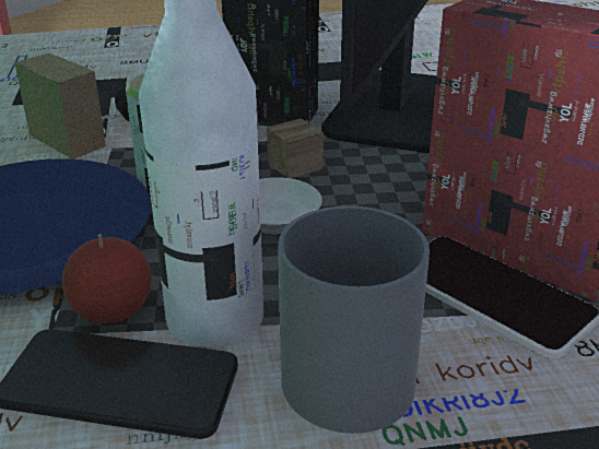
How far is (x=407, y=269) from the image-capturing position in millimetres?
472

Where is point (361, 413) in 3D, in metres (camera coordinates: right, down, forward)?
(0.038, 0.116, 0.450)

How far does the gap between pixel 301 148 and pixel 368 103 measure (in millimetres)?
191

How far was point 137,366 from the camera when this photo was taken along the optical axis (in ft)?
1.626

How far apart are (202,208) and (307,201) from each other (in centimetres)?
22.6

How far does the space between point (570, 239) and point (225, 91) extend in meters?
0.298

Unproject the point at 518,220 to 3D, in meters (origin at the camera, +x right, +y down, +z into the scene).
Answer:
(0.174, -0.004, 0.584)

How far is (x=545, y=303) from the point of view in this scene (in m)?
0.556

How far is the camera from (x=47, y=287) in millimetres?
584

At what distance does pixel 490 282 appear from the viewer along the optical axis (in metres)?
0.578

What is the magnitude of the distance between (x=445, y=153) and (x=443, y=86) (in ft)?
0.189

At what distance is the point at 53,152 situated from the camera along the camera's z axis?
2.623 feet

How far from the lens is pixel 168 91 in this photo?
425 millimetres

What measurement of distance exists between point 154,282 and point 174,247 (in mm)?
117

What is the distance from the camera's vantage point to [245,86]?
442mm

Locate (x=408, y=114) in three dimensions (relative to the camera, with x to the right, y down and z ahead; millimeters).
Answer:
(129, -132, 856)

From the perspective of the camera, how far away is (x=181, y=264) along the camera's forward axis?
0.488m
